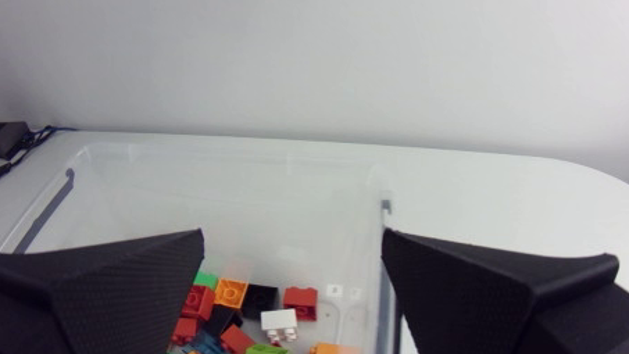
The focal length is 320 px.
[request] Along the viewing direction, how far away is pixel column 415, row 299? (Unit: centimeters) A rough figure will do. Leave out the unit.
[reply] 9
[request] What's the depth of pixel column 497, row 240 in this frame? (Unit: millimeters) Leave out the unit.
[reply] 353
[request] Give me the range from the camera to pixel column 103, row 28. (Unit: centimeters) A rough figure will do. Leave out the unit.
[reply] 44
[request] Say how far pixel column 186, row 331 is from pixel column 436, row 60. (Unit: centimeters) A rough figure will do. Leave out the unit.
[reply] 46
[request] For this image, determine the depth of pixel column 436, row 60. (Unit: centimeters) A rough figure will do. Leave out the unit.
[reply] 41
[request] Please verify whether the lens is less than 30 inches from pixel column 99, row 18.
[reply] yes
